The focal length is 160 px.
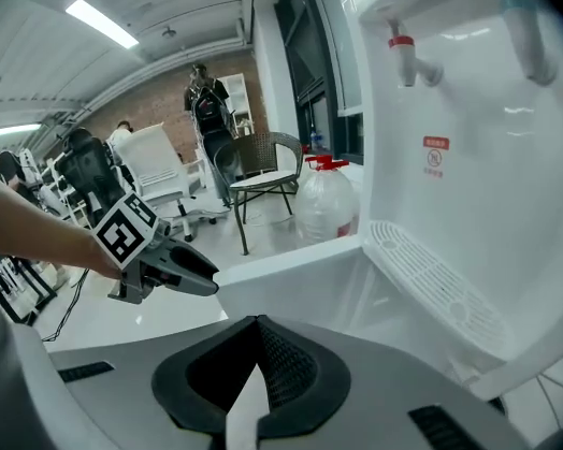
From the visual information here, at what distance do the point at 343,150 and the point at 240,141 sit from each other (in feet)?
2.790

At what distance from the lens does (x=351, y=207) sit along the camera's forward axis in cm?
64.7

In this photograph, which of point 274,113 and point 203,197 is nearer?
point 274,113

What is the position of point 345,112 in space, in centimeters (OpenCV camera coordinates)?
(52.4, -90.1, 114.1)

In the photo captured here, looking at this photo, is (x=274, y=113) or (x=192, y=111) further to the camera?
(x=274, y=113)

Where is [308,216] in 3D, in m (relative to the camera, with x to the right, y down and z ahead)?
(0.112, -0.035, 0.666)

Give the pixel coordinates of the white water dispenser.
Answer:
[501,154]

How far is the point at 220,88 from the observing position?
1286 millimetres

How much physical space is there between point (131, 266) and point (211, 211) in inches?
67.42

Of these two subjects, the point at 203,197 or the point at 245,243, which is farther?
the point at 203,197

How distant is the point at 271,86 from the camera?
175.2cm

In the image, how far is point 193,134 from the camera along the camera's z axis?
261.2cm

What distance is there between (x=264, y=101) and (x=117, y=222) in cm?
316.4

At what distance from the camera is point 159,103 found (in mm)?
2177

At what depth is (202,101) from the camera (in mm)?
1249

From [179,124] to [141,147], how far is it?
2360 millimetres

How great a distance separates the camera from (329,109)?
1.178m

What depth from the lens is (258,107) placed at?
2.654 m
